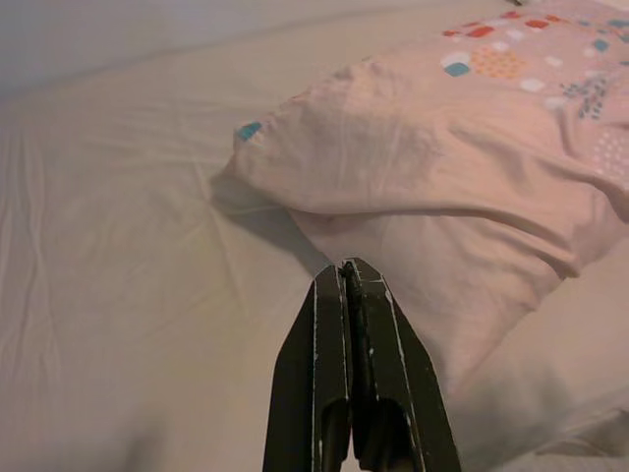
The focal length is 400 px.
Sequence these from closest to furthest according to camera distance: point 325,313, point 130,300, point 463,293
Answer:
point 325,313 < point 463,293 < point 130,300

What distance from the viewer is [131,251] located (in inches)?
21.18

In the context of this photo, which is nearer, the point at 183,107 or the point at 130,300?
the point at 130,300

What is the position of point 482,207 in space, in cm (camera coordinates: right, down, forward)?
(14.0, -2.3, 33.8)

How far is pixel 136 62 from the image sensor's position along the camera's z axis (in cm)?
81.8

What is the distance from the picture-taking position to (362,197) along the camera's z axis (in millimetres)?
385

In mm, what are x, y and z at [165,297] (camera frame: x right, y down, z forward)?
(-188, 78, 493)

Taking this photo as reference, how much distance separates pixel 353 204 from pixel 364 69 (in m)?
0.161

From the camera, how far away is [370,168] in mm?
387

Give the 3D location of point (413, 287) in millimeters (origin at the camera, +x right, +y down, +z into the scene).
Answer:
(85, 47, 355)

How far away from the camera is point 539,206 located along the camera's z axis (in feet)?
1.126

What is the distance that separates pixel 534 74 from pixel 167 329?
0.490 meters

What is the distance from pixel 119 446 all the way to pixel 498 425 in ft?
1.244

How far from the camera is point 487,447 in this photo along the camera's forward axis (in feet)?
1.252

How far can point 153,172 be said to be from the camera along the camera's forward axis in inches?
24.36

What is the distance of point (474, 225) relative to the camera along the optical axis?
342 millimetres

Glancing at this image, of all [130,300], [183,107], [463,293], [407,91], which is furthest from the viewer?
[183,107]

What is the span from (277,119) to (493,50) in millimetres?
250

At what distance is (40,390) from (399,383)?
515 millimetres

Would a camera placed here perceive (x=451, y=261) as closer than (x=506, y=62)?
Yes

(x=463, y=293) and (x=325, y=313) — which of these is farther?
(x=463, y=293)

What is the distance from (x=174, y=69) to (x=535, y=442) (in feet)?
2.759

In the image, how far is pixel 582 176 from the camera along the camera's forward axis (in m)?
0.354
